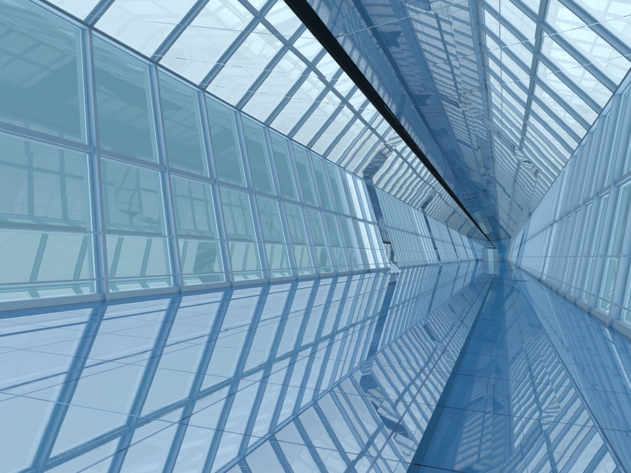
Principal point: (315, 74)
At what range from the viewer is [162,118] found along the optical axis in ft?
35.2

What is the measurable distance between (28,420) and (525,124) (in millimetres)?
12771

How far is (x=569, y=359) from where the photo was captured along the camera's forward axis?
469 centimetres

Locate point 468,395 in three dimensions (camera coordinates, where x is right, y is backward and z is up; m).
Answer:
(0.98, -3.34, -2.05)

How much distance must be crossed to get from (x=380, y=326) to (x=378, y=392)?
3.12 meters

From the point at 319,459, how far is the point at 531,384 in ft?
7.23

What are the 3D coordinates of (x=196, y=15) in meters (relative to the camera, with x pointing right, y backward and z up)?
(-1.66, -7.31, 0.83)

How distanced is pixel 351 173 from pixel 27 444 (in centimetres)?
2210

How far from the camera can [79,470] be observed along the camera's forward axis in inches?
78.7

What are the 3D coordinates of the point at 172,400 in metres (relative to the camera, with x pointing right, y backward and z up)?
(-0.81, -2.94, -1.84)

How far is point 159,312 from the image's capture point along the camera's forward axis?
6552 millimetres

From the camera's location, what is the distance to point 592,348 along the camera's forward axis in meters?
5.31

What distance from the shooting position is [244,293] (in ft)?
31.7

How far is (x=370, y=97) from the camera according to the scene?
10.2 m

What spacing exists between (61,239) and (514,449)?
48514 mm

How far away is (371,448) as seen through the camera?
7.73 feet

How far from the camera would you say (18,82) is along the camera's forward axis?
166 feet

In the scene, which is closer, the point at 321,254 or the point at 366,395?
the point at 366,395

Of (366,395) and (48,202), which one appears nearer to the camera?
(366,395)

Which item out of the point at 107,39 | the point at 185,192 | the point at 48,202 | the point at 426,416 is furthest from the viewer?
the point at 48,202

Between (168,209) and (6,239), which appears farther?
(6,239)

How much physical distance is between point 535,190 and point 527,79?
13139mm

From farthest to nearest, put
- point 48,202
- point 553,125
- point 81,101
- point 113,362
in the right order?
point 81,101
point 48,202
point 553,125
point 113,362
